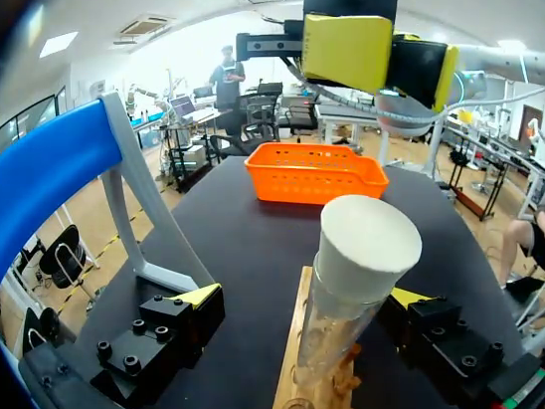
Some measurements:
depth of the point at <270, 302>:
26.1 cm
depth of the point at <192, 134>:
304.8 cm
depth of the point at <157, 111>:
267.4 cm
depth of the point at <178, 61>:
437.1 cm
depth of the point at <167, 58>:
409.8 cm
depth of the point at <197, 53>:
439.3 cm
